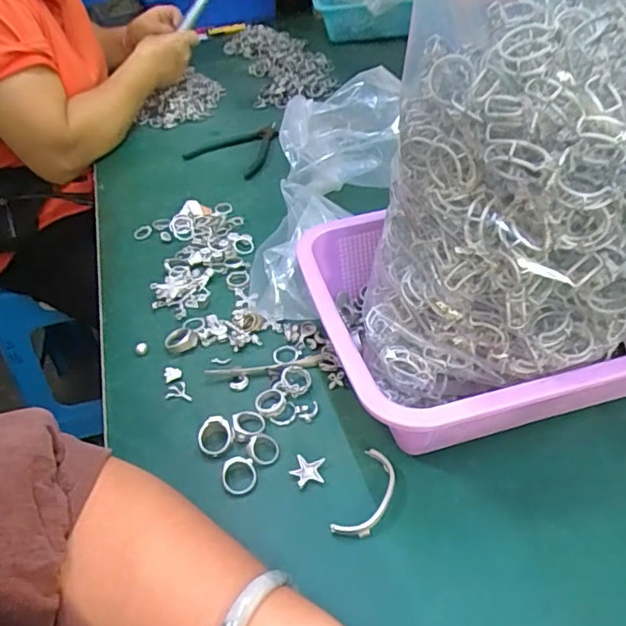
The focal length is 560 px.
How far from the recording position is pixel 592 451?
0.382 metres

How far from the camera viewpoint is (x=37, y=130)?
66.8 cm

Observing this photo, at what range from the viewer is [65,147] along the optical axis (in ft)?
2.254

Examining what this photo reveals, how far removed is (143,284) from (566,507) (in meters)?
0.411

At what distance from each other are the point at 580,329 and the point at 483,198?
11.7 centimetres

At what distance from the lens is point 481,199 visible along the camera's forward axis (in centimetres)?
27.9

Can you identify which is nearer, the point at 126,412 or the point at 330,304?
the point at 330,304

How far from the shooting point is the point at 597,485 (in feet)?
1.192

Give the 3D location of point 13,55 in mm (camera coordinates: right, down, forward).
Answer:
(-348, -299, 645)

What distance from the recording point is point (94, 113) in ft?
2.467

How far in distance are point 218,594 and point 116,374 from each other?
249 mm

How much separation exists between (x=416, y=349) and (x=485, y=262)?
0.284ft

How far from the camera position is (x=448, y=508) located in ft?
1.182

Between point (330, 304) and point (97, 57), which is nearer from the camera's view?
point (330, 304)

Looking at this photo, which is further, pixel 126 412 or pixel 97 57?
pixel 97 57

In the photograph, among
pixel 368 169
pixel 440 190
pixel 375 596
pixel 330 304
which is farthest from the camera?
pixel 368 169

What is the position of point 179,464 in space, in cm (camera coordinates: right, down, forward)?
(-9.5, 10.8, 39.7)

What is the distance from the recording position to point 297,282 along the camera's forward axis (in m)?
0.508

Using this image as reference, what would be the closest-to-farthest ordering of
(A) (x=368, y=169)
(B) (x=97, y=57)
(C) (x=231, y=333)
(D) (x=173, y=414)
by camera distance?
(D) (x=173, y=414) → (C) (x=231, y=333) → (A) (x=368, y=169) → (B) (x=97, y=57)

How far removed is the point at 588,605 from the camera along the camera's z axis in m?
0.310

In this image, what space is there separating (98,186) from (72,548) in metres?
0.531

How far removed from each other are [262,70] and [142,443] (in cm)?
75.5

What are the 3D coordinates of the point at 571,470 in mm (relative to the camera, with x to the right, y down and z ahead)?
(173, 106, 372)
